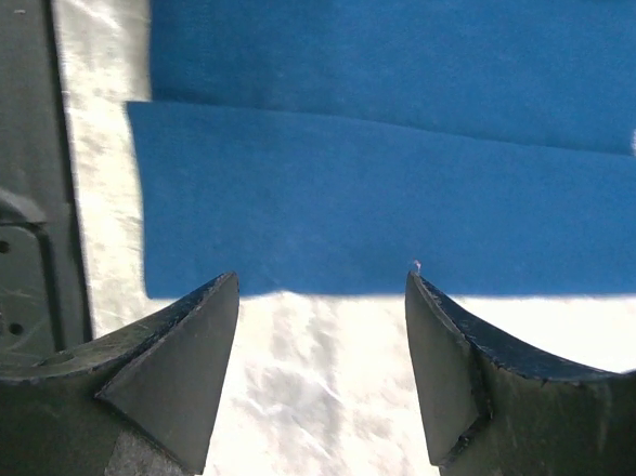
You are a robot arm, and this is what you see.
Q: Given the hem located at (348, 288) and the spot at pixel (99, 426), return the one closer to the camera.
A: spot at pixel (99, 426)
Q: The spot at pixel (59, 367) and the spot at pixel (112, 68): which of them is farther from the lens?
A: spot at pixel (112, 68)
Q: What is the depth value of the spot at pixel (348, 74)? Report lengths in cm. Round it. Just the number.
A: 21
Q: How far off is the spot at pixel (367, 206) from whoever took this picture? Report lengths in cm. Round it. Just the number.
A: 22
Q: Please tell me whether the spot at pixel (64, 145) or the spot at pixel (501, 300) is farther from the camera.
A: spot at pixel (501, 300)
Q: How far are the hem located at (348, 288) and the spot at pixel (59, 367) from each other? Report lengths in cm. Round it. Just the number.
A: 17
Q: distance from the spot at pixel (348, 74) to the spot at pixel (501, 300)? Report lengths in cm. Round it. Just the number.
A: 15
